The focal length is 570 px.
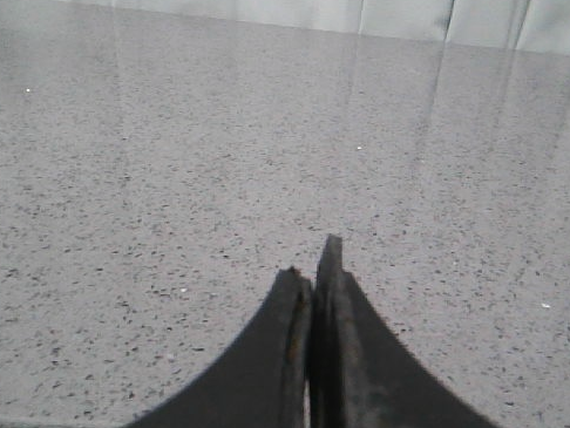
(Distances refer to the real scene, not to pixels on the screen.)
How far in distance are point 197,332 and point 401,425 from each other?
6.67 inches

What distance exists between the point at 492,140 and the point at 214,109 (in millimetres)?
219

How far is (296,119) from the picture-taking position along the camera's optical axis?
44.7cm

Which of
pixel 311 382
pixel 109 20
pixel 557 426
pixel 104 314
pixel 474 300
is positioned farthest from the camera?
pixel 109 20

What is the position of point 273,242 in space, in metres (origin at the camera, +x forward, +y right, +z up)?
(0.288, -0.005, -0.014)

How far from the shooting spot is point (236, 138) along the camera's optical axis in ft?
1.318

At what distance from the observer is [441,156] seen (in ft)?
1.318

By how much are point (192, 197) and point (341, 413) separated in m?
0.254

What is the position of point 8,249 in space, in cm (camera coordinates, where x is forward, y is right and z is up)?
(26.8, -12.3, -1.5)

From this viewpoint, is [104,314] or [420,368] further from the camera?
[104,314]

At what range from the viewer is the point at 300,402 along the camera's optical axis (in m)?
0.090

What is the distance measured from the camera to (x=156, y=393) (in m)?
0.201

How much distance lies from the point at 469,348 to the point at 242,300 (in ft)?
0.311

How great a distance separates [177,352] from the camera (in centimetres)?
21.8

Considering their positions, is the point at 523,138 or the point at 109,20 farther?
the point at 109,20

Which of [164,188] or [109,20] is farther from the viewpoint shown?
[109,20]

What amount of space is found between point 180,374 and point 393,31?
2.095 feet

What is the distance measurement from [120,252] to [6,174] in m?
0.106

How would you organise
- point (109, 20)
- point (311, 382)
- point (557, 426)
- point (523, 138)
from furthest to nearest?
point (109, 20) → point (523, 138) → point (557, 426) → point (311, 382)

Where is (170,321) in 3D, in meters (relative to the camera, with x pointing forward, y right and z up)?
(0.232, -0.045, -0.042)

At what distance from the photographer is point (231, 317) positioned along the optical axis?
0.777 ft

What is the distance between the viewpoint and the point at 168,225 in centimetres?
29.4

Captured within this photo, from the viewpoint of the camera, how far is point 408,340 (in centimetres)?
23.2
